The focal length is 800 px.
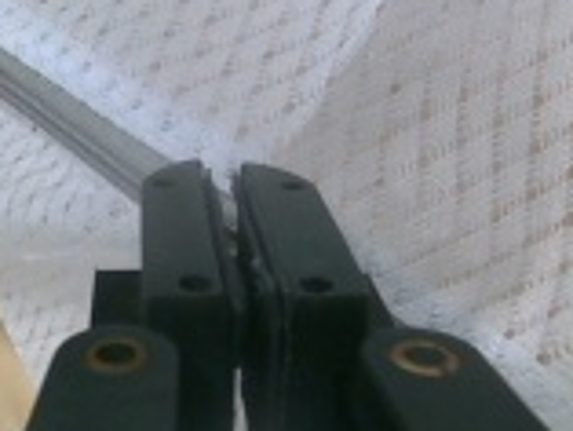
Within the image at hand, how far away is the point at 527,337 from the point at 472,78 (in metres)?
0.052

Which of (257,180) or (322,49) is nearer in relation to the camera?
(257,180)

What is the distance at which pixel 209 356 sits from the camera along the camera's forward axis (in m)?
0.076

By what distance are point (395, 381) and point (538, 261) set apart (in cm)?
8.6

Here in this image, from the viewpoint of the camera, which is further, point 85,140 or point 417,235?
point 417,235

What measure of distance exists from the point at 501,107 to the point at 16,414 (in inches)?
5.72

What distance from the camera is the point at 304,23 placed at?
0.560 ft

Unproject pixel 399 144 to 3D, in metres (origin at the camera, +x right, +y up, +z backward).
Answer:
(0.021, 0.014, -0.161)

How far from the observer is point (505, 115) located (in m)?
0.157

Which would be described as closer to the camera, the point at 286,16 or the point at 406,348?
the point at 406,348

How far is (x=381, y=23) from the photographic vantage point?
0.169 metres

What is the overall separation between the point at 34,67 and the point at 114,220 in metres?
0.038

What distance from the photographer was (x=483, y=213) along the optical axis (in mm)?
154

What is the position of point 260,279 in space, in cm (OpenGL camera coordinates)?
(-0.3, -0.6, -8.2)

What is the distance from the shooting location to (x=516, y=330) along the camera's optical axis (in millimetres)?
138

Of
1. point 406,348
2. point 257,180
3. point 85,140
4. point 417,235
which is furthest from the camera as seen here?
point 417,235

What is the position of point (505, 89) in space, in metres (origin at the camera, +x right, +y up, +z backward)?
(0.040, 0.024, -0.158)

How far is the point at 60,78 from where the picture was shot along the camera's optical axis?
0.420 feet

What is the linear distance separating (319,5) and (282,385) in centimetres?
11.3

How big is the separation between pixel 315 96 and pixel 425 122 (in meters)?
0.022

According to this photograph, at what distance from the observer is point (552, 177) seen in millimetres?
152

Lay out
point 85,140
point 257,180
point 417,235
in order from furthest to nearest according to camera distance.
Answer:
point 417,235
point 85,140
point 257,180

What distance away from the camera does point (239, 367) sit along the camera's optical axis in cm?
8.6
